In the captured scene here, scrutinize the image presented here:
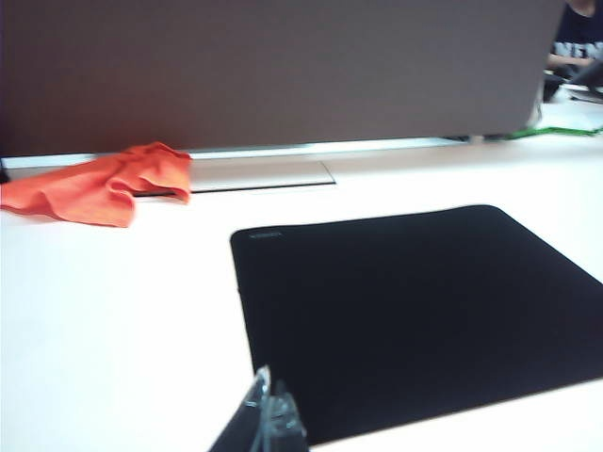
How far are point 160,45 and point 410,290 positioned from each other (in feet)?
1.594

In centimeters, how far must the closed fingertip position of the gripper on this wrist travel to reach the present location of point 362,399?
23.3

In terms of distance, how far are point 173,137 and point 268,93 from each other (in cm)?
16.5

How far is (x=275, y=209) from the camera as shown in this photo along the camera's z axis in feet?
1.856

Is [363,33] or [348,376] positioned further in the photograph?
[363,33]

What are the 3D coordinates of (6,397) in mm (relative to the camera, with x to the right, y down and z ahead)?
(-216, 122, 303)

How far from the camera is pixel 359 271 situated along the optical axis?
44.3 cm

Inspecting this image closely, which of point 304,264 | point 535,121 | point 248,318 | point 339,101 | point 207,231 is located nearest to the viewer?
point 248,318

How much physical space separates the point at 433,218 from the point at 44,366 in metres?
0.441

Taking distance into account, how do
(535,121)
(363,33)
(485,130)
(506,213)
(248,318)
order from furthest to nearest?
(535,121)
(485,130)
(363,33)
(506,213)
(248,318)

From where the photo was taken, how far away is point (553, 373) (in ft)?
1.095

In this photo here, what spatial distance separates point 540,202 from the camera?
60.4 centimetres

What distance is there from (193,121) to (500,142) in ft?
1.894

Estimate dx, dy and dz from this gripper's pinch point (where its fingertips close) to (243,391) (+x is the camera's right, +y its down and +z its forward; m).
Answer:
(-0.039, 0.082, 0.219)

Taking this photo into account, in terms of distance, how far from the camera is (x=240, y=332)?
0.366 meters

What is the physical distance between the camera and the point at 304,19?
2.088ft

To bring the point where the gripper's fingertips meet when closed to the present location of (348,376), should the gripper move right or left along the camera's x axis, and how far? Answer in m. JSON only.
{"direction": "right", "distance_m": 0.038}

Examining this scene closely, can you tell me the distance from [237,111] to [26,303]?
0.414 metres

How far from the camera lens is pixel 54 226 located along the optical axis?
1.684 ft

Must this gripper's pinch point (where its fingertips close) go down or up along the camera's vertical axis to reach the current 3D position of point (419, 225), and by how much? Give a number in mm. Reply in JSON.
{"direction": "up", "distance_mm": 40}

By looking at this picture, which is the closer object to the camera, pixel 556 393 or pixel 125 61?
pixel 556 393

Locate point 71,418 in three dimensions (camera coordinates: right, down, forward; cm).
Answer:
(-16.2, 13.0, 29.2)

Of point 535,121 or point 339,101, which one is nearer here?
point 339,101

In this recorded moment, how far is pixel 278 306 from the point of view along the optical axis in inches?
15.41

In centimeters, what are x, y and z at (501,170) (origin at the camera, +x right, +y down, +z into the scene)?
(31.5, -9.2, 70.6)

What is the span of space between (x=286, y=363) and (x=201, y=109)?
1.539 ft

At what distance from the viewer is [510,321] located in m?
0.384
